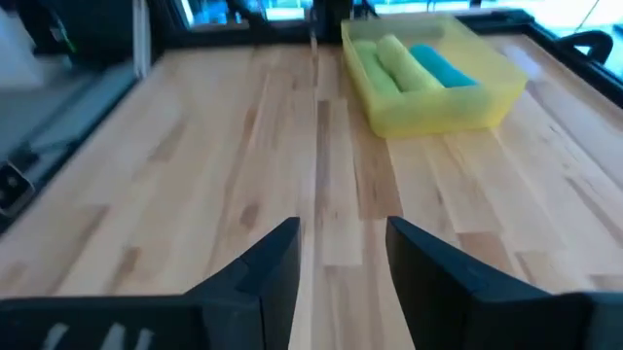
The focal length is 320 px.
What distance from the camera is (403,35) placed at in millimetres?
539

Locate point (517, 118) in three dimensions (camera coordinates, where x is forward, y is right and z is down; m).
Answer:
(0.415, 0.270, -0.078)

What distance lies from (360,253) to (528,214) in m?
0.168

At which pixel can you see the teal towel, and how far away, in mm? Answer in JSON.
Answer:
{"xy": [443, 66], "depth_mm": 437}

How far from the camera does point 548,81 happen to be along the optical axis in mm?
480

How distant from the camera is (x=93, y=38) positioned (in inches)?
24.88

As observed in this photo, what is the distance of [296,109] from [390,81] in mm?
137

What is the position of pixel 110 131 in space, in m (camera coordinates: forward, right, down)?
(0.447, -0.289, -0.064)

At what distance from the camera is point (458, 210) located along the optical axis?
30.8 cm

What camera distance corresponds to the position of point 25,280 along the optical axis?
0.277m

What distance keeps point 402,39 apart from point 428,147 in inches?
10.11

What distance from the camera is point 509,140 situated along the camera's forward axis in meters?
0.382

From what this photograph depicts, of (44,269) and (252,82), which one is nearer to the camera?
(44,269)

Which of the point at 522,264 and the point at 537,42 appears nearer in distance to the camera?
the point at 522,264

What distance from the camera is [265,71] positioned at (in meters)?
0.559

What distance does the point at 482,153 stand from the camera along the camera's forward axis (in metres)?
0.369

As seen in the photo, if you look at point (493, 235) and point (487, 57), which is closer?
point (493, 235)

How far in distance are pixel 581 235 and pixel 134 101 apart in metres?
0.602
